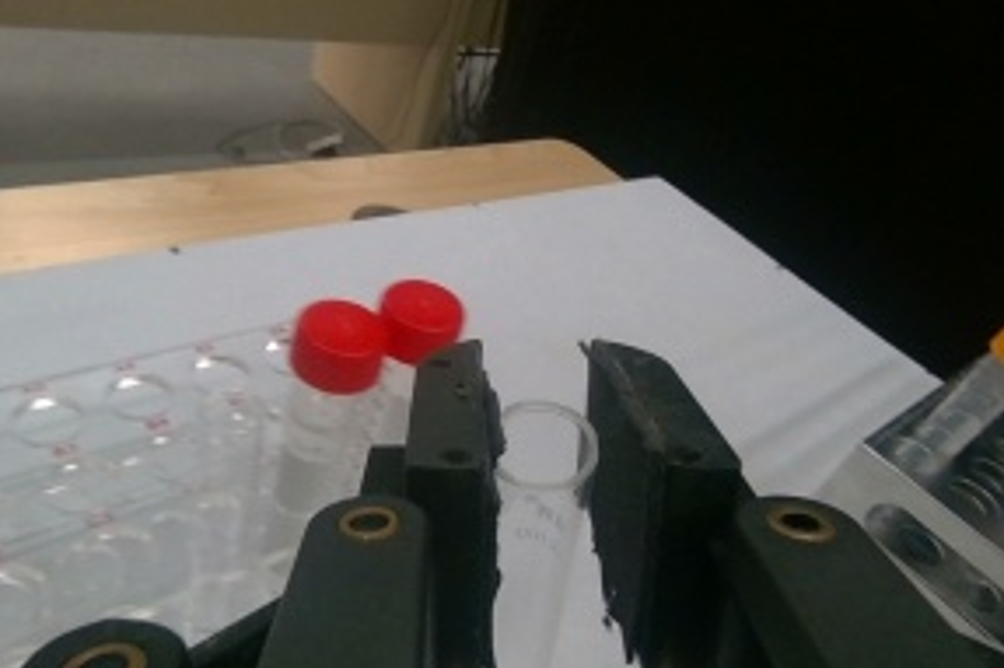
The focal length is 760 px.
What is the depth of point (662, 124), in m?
1.21
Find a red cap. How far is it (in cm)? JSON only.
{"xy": [418, 302], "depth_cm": 18.0}
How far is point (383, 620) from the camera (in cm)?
6.1
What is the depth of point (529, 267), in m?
0.46
